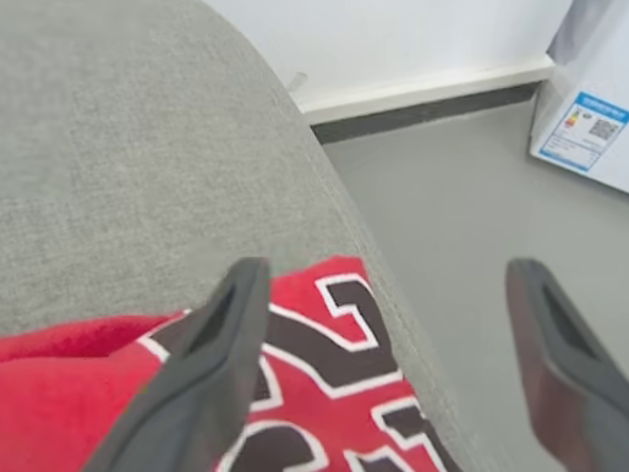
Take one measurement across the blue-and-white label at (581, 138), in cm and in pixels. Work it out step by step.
Real size ≈ 10.0 cm
Edges: (563, 164), (608, 102)
Size in the image = √((608 − 563)² + (164 − 102)²) = 77 px
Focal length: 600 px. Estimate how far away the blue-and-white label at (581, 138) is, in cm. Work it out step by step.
Distance from the camera = focal length × real size / size in the image = 600 × 10.0 / 77 = 77.9 cm
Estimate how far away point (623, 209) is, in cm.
81.4
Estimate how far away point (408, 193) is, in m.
0.736
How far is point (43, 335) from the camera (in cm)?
16.5
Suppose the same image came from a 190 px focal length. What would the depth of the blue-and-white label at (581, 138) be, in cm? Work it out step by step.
Distance from the camera = focal length × real size / size in the image = 190 × 10.0 / 77 = 24.7 cm
